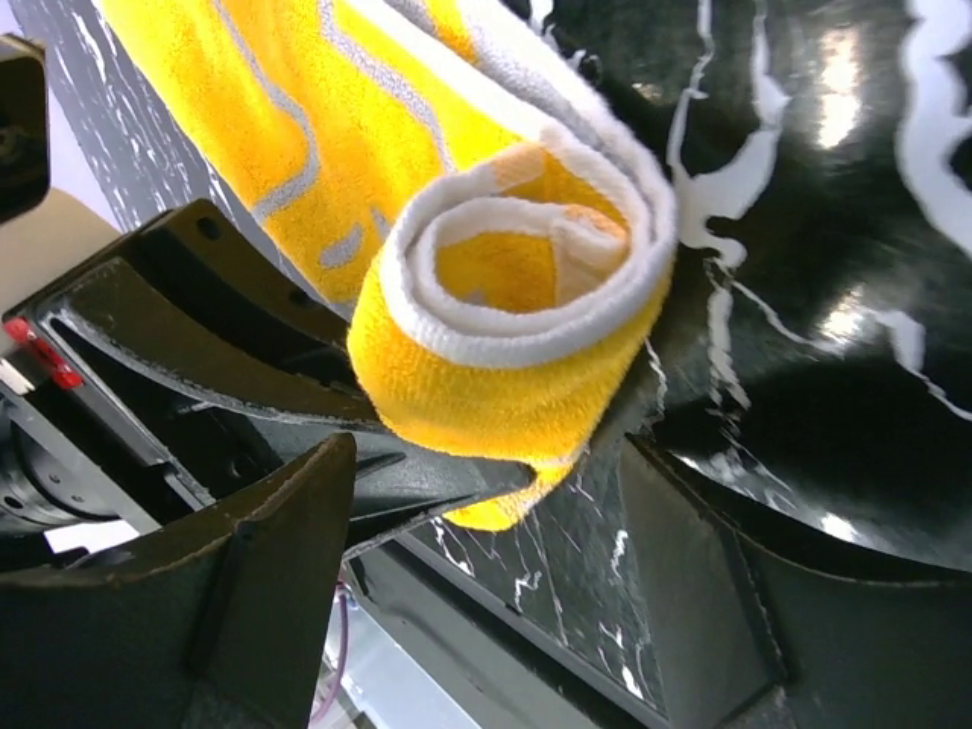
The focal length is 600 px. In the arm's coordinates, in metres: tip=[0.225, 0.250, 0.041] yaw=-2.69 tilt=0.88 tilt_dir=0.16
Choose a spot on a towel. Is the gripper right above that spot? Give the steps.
Towel: at (453, 189)
Where the gripper would land: (570, 396)
Error right in the image: about -0.008 m
Error up in the image: about 0.064 m
Image right, in the arm's axes = (cos(yaw), sin(yaw)) = (cos(-2.69), sin(-2.69)) = (-0.900, -0.436)
Image up, in the arm's axes = (-sin(yaw), cos(yaw)) = (0.436, -0.900)
Move = error right * image right + error up * image up = -0.008 * (-0.900, -0.436) + 0.064 * (0.436, -0.900) = (0.035, -0.054) m
Target = tip + move = (0.225, 0.250) + (0.035, -0.054) = (0.260, 0.196) m
Length of the move = sqrt(0.035^2 + (-0.054)^2) = 0.064 m
Lined up (within 0.02 m)? 0.064 >= 0.02, so no
